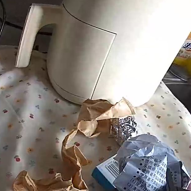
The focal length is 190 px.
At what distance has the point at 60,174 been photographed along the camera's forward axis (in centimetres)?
18.3

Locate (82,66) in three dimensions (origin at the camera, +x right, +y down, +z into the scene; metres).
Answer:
(-0.018, -0.040, 0.262)

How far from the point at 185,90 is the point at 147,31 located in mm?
401

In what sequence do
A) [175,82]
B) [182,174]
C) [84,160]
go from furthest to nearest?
1. [175,82]
2. [84,160]
3. [182,174]

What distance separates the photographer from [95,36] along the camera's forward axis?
23.6cm

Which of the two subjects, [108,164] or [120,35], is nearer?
[108,164]

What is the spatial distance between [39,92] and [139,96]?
6.75 inches

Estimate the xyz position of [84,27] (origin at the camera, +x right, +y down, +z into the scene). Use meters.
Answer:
(-0.018, -0.087, 0.236)

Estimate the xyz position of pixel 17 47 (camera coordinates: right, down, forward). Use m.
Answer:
(-0.167, -0.104, 0.368)

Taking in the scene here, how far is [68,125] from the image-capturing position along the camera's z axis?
0.270 meters

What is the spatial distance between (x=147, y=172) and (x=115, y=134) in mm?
158

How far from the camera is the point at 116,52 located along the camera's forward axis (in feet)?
0.817

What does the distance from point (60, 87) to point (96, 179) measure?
0.501 feet

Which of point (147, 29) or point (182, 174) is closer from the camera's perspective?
point (182, 174)

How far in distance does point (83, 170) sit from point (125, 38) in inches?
6.85

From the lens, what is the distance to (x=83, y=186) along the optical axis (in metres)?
0.184

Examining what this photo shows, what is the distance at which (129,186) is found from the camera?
90mm

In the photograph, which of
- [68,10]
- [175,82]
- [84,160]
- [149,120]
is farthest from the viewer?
[175,82]

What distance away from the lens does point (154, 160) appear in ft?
0.334

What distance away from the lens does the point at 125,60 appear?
0.848ft

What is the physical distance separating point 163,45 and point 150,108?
146mm

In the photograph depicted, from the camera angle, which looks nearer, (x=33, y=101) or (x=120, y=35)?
(x=120, y=35)

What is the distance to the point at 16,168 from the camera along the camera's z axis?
19.3 centimetres
